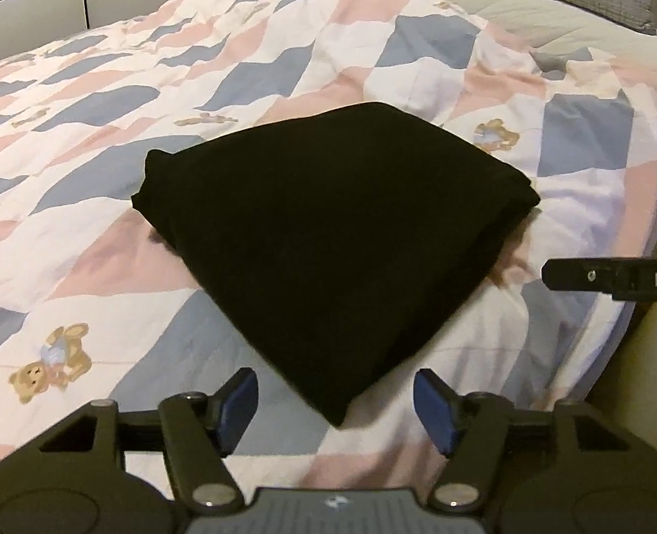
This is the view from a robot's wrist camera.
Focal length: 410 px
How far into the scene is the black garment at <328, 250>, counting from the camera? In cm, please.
~27.4 cm.
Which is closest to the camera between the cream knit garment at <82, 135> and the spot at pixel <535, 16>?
This image doesn't seem to have a cream knit garment in it.
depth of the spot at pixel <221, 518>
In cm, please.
~5.3 cm.
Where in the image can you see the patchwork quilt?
<68, 155>
